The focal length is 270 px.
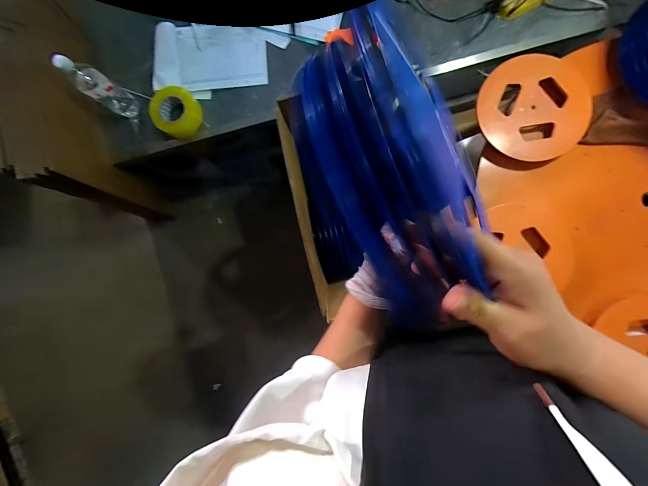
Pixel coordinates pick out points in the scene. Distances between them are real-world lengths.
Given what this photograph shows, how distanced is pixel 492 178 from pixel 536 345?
0.697 m

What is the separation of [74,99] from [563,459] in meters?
1.194

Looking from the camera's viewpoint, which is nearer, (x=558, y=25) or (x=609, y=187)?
(x=609, y=187)

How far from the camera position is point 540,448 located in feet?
0.490

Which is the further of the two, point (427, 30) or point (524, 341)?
point (427, 30)

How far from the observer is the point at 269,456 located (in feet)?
0.575

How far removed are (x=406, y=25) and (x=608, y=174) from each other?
27.49 inches

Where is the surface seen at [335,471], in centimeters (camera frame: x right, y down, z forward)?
(0.7, 14.0, 16.7)

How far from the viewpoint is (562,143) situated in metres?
0.703

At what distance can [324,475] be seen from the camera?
0.540 feet

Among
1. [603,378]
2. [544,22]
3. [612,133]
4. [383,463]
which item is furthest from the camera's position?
[544,22]

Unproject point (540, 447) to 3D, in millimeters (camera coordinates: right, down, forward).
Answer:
(119, 112, 150)

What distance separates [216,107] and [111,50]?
0.435 metres

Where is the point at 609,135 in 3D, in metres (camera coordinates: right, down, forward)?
(0.730, -0.274, 0.700)

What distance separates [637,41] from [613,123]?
7.23 inches

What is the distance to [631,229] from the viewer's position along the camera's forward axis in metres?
0.714

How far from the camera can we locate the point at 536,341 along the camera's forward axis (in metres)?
0.180

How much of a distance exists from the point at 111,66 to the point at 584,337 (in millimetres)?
1332

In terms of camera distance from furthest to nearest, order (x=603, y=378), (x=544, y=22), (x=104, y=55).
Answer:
1. (x=104, y=55)
2. (x=544, y=22)
3. (x=603, y=378)

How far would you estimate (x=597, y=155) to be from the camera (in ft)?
2.350

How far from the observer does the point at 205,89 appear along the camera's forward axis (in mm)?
844

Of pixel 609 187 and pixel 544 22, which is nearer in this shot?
pixel 609 187

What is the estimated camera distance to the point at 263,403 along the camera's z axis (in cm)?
28.0
